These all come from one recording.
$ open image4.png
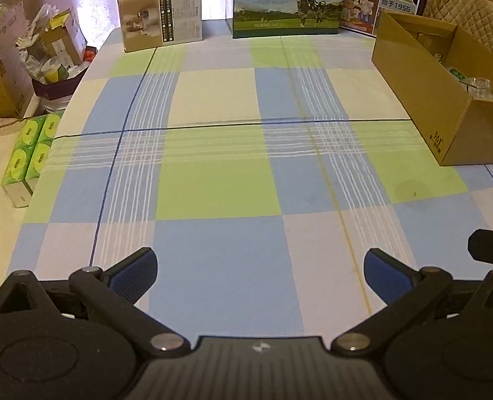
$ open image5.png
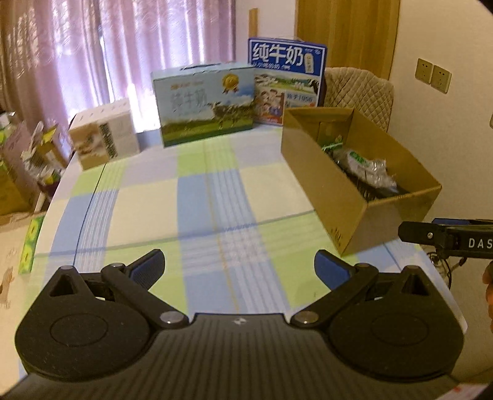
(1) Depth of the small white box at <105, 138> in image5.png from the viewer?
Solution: The small white box at <105, 138> in image5.png appears at a camera distance of 51.9 centimetres.
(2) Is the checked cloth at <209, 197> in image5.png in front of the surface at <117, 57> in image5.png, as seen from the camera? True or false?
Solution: True.
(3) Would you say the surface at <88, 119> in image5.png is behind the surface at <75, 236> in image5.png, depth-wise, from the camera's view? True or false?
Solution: True.
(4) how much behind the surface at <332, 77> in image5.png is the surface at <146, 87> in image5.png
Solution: Taking the surface at <332, 77> in image5.png as the reference, the surface at <146, 87> in image5.png is farther away by 64.1 centimetres.
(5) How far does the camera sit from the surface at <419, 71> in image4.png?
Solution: The camera's distance to the surface at <419, 71> in image4.png comes out to 43.9 centimetres.
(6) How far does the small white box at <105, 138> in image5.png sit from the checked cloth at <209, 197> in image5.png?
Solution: The straight-line distance between the checked cloth at <209, 197> in image5.png and the small white box at <105, 138> in image5.png is 33.6 centimetres.
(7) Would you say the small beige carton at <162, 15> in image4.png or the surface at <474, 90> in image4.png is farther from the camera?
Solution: As for the small beige carton at <162, 15> in image4.png and the surface at <474, 90> in image4.png, the farther away is the small beige carton at <162, 15> in image4.png.
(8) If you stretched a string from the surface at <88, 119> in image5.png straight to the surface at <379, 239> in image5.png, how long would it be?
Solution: From the surface at <88, 119> in image5.png to the surface at <379, 239> in image5.png it is 73.1 centimetres.
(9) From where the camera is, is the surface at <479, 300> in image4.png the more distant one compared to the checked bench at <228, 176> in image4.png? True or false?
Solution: False.
